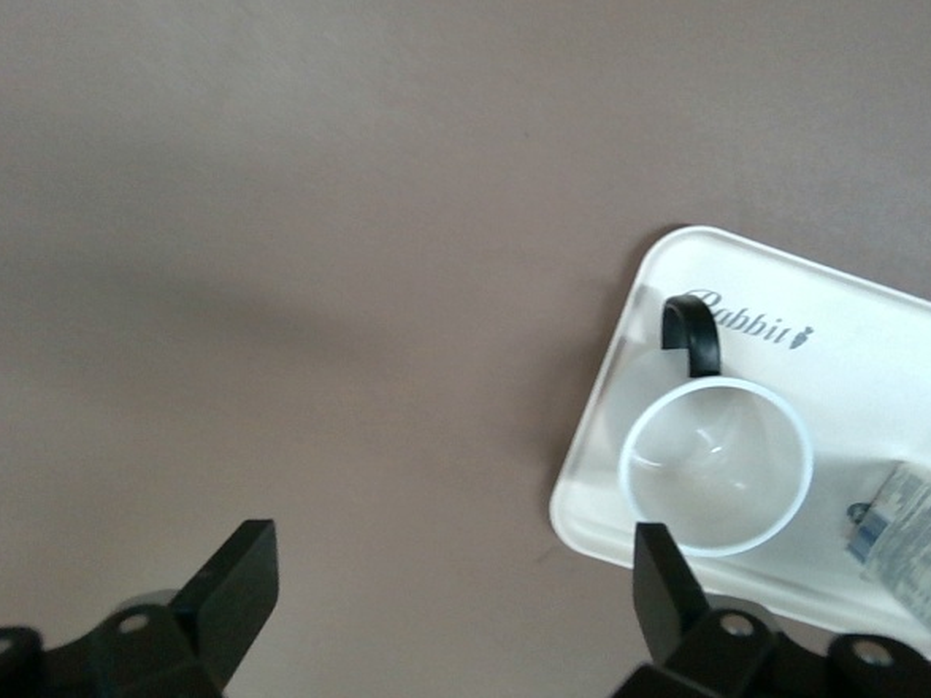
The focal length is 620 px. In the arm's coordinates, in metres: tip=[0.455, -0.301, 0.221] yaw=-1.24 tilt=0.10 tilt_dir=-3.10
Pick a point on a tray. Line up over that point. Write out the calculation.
Tray: at (888, 372)
Going straight down, the gripper lands at: (487, 359)
Offset right in the picture ≈ 0.250 m
Offset up in the picture ≈ -0.012 m
Picture right, in the arm's axes = (cos(yaw), sin(yaw)) = (cos(-1.24), sin(-1.24)) = (0.325, -0.946)
Picture up, in the arm's axes = (-sin(yaw), cos(yaw)) = (0.946, 0.325)
Move = offset right × picture right + offset up × picture up = 0.250 × (0.325, -0.946) + (-0.012) × (0.946, 0.325) = (0.070, -0.240) m
New position = tip + move = (0.455, -0.301) + (0.070, -0.240) = (0.525, -0.541) m
Distance to move = √(0.070² + (-0.240)²) = 0.250 m
Lined up before the move (within 0.02 m)? 0.250 ≥ 0.02, so no
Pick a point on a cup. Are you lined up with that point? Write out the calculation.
Cup: at (716, 460)
Going straight down, the gripper lands at: (487, 359)
Offset right in the picture ≈ 0.144 m
Offset up in the picture ≈ -0.067 m
Picture right, in the arm's axes = (cos(yaw), sin(yaw)) = (cos(-1.24), sin(-1.24)) = (0.325, -0.946)
Picture up, in the arm's axes = (-sin(yaw), cos(yaw)) = (0.946, 0.325)
Move = offset right × picture right + offset up × picture up = 0.144 × (0.325, -0.946) + (-0.067) × (0.946, 0.325) = (-0.017, -0.158) m
New position = tip + move = (0.455, -0.301) + (-0.017, -0.158) = (0.438, -0.459) m
Distance to move = √((-0.017)² + (-0.158)²) = 0.159 m
Lined up (within 0.02 m)? 0.159 ≥ 0.02, so no
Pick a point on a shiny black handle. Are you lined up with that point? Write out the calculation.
Shiny black handle: at (687, 321)
Going straight down, the gripper lands at: (487, 359)
Offset right in the picture ≈ 0.103 m
Offset up in the picture ≈ 0.035 m
Picture right, in the arm's axes = (cos(yaw), sin(yaw)) = (cos(-1.24), sin(-1.24)) = (0.325, -0.946)
Picture up, in the arm's axes = (-sin(yaw), cos(yaw)) = (0.946, 0.325)
Move = offset right × picture right + offset up × picture up = 0.103 × (0.325, -0.946) + 0.035 × (0.946, 0.325) = (0.067, -0.086) m
New position = tip + move = (0.455, -0.301) + (0.067, -0.086) = (0.522, -0.387) m
Distance to move = √(0.067² + (-0.086)²) = 0.109 m
Lined up (within 0.02 m)? 0.109 ≥ 0.02, so no
